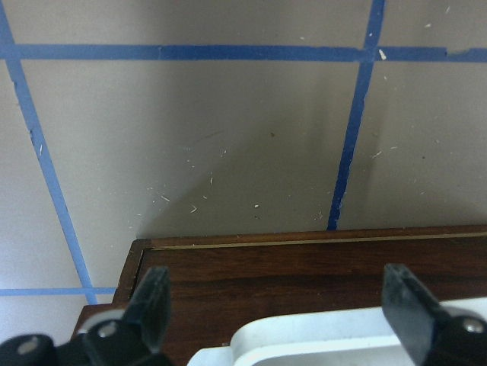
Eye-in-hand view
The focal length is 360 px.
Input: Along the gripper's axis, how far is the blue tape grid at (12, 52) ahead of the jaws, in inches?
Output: 3.7 in
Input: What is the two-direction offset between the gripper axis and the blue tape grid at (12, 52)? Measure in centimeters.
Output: Left: 16.9 cm and up: 10.6 cm
